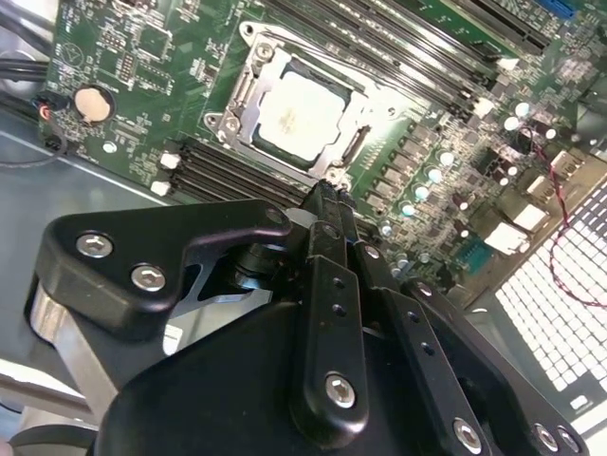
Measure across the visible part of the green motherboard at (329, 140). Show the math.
Physical size ≈ 31.1 cm
Edge pixels: (70, 140), (574, 140)
Size in the image = 574 − 70 = 504 px
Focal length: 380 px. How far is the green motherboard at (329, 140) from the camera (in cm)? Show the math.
Depth = focal length × physical size / size in the image = 380 × 31.1 / 504 = 23.4 cm
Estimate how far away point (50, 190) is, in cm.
20.9
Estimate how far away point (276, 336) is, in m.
0.077
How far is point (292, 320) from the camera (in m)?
0.083
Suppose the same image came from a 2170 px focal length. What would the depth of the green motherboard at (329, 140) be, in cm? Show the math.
Depth = focal length × physical size / size in the image = 2170 × 31.1 / 504 = 133.9 cm
